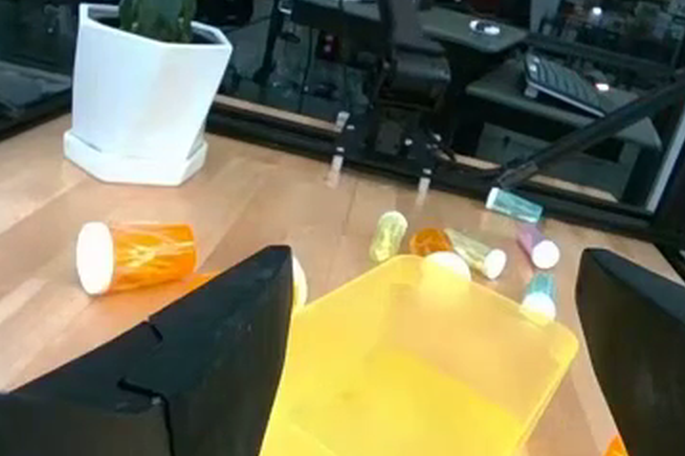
The yellow bin seen at [421, 368] sits 0.42 m from the camera.
The TCP, moving up or down in the tool frame to center on the yellow bin seen at [421, 368], needs to go 0.21 m down.
The left/right displacement of the white cap seen at [94, 244] relative to the tool tip is 0.19 m left.
Along the gripper's pointing direction, the white cap seen at [94, 244] lies ahead of the fingertips by 0.26 m.
